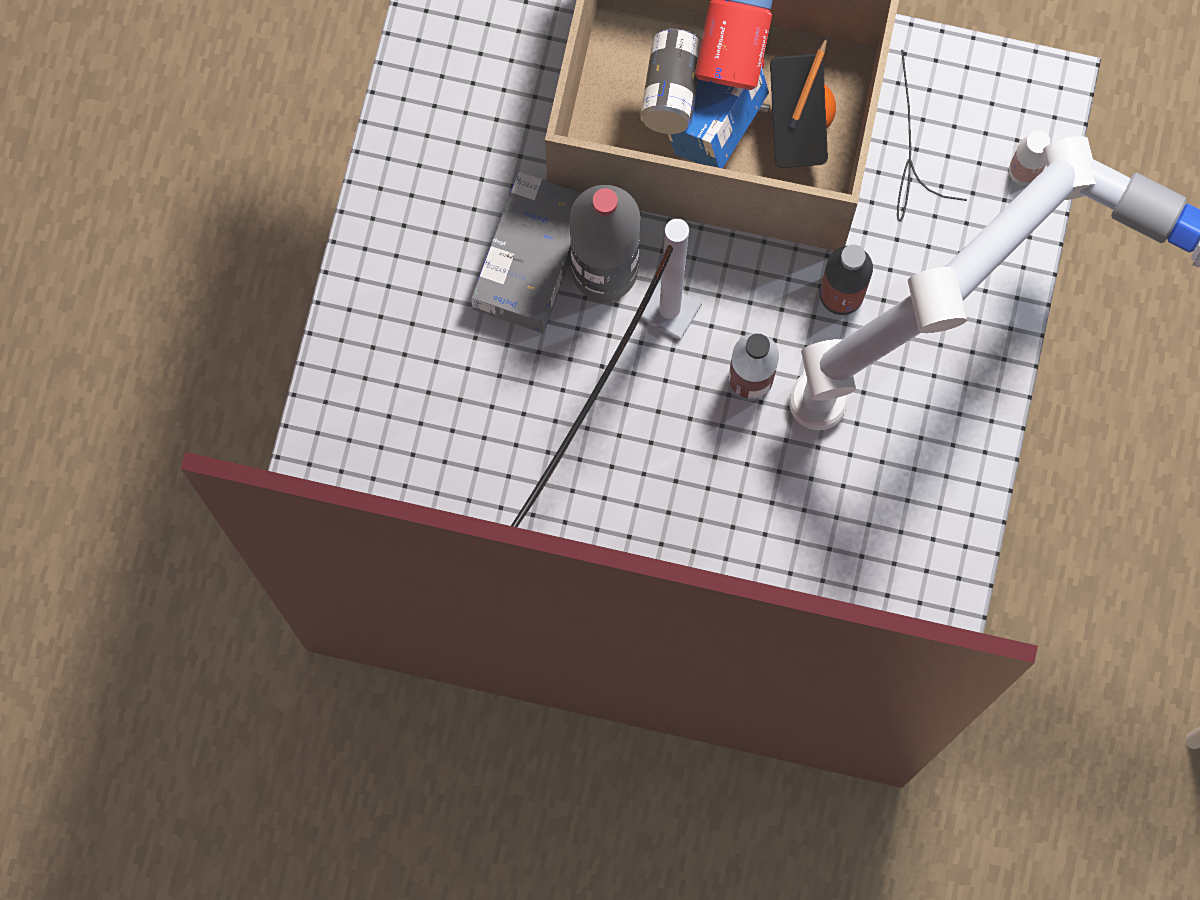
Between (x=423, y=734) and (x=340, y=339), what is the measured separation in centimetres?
99.6

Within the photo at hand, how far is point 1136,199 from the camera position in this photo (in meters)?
3.53

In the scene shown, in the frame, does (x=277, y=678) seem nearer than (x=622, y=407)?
No

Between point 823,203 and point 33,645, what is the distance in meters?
1.66

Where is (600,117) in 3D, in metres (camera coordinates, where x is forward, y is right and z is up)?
(3.882, 0.001, 0.444)

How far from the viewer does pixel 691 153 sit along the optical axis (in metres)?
3.77

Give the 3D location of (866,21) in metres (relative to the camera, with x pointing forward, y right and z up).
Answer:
(3.825, 0.351, 0.564)

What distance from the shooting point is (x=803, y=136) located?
3.80m

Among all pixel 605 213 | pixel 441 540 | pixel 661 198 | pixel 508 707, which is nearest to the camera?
pixel 441 540

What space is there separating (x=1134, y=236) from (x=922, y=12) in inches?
20.38

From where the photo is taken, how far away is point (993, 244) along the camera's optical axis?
3.43 metres

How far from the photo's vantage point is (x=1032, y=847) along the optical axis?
4.58 m

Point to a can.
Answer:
[671, 81]

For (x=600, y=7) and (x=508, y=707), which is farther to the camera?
(x=508, y=707)

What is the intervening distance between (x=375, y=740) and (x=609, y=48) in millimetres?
1282

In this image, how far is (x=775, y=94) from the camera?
378.1 centimetres

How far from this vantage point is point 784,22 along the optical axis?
3.89m

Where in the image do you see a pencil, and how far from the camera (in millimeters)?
(808, 85), 3762 millimeters

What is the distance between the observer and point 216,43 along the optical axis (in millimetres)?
4859
